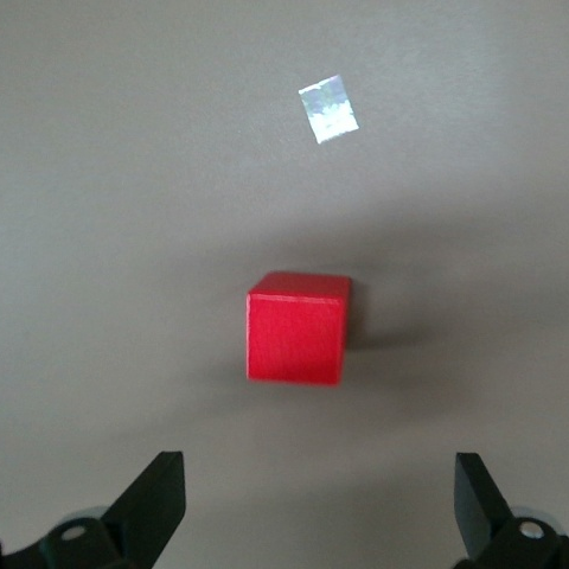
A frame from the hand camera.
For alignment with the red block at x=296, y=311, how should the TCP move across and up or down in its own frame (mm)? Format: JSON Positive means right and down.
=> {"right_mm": -16, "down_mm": -46}
